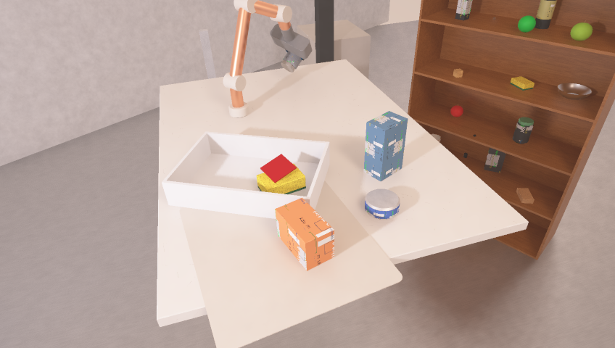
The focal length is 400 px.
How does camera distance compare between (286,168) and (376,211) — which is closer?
(376,211)

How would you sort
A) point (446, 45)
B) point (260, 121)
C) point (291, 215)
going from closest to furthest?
point (291, 215) → point (260, 121) → point (446, 45)

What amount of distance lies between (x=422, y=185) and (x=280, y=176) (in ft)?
1.25

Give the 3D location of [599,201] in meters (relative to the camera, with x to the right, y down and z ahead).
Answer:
(1.769, 0.169, 2.411)

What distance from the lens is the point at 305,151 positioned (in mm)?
1153

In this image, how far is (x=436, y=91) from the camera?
233.8cm

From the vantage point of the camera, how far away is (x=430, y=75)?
2.03m

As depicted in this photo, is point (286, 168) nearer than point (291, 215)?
No

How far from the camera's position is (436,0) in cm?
196.7

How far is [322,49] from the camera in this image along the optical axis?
284.0 centimetres

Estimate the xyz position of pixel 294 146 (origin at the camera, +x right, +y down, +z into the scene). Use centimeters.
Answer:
(-3.7, -8.1, 114.9)

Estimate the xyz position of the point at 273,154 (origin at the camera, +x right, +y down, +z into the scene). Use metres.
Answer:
(-0.100, -0.059, 1.183)

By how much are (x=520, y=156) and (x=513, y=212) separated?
105.2 cm

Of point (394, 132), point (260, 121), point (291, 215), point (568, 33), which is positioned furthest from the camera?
point (568, 33)

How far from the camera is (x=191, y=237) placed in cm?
93.9

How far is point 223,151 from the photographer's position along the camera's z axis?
122.1cm

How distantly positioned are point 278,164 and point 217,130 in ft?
1.31

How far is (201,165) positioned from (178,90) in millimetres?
618

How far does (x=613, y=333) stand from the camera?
1.71m

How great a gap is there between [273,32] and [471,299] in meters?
1.50

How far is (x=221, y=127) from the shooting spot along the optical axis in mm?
1377

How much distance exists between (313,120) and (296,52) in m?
0.31
